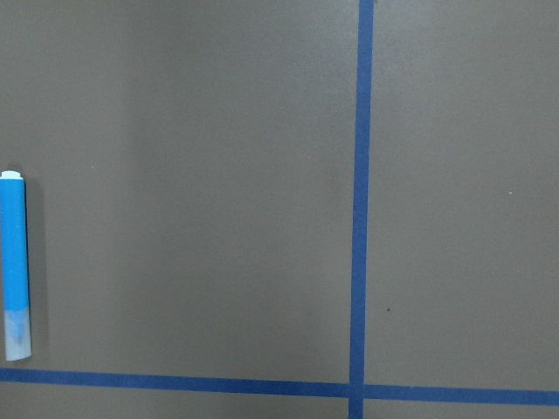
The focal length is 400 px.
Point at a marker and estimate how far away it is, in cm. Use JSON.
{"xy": [12, 183], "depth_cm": 28.6}
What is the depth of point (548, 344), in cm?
27.3
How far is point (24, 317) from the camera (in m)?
0.290
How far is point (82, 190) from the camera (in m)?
0.294
